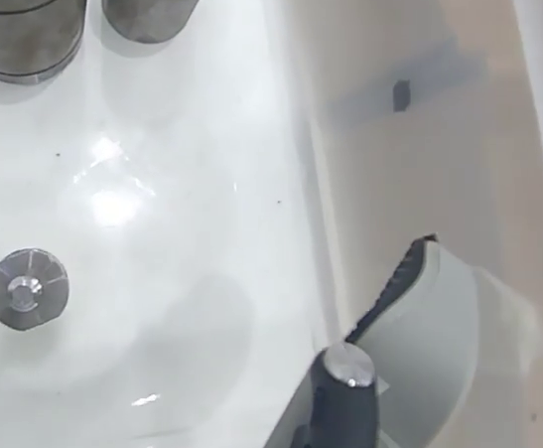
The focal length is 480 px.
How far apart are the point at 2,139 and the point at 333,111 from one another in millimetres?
132

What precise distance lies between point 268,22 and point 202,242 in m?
0.10

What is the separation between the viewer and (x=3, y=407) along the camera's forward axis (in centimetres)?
16.2

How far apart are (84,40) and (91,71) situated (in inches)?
0.53

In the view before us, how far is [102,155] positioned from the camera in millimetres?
182

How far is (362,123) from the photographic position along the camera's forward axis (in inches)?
7.41

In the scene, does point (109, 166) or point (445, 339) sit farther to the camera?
point (109, 166)

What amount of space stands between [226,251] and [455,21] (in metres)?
0.11

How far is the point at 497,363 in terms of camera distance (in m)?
0.15

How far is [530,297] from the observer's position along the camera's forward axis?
13.9 cm

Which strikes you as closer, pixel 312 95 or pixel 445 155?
pixel 445 155

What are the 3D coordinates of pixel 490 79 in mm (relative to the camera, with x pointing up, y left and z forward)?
(37, -54, 140)

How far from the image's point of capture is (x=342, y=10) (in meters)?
0.19

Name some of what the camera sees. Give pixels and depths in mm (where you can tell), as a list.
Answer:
- clear plastic bin (538,51)
- small metal stud (29,287): 125 mm

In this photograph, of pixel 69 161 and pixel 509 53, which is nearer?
pixel 509 53

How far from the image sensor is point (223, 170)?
0.20 meters

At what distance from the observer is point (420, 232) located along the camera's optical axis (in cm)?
17.1

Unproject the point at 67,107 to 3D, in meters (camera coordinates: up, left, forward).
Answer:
(0.047, 0.081, 0.177)
